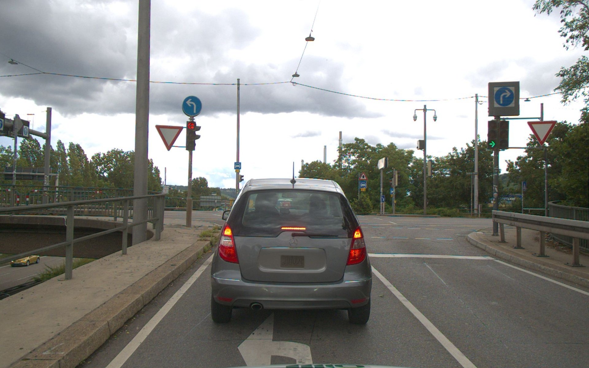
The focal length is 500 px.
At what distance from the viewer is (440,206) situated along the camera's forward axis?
51614 millimetres

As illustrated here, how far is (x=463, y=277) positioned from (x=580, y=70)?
14777mm

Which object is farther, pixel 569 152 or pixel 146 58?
pixel 569 152

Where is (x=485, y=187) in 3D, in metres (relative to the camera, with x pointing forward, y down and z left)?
(48.92, 0.57, -18.37)

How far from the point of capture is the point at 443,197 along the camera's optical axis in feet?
173

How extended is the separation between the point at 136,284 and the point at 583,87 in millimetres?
20518

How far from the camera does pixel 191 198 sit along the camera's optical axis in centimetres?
4073

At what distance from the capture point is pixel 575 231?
30.5 ft

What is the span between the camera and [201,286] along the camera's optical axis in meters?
7.32

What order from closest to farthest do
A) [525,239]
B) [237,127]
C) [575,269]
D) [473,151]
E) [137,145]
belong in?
[575,269], [137,145], [525,239], [237,127], [473,151]

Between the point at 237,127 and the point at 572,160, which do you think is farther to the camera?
the point at 237,127

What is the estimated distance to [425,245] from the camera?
1326 cm

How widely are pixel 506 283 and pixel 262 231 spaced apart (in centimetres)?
485

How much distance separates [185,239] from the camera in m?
11.9

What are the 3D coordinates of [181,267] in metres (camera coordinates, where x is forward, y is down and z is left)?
(7.99, 1.32, 1.90)

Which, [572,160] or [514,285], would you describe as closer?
[514,285]

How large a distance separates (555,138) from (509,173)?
124ft

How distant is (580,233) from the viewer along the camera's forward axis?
9138 millimetres

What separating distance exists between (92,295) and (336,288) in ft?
9.56

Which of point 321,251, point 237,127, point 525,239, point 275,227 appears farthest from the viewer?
point 237,127

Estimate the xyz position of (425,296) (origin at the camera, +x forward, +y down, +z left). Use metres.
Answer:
(6.99, 1.55, -1.78)

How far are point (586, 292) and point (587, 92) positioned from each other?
632 inches

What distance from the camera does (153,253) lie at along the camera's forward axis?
936cm
